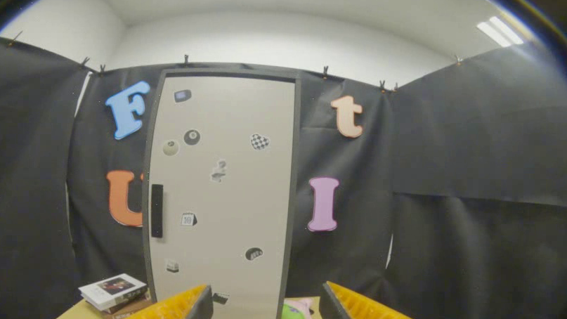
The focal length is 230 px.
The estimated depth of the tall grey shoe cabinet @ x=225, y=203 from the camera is 0.526 m.
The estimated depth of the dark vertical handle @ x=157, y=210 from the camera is 0.480 m.
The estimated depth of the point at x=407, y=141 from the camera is 1.267 m.
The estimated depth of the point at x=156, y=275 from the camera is 0.448 m.
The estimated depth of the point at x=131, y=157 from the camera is 1.053 m.
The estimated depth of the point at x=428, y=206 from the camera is 1.040 m.
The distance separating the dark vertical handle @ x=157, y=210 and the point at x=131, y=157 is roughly 0.782 m.
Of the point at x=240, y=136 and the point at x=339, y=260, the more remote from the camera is the point at x=339, y=260.
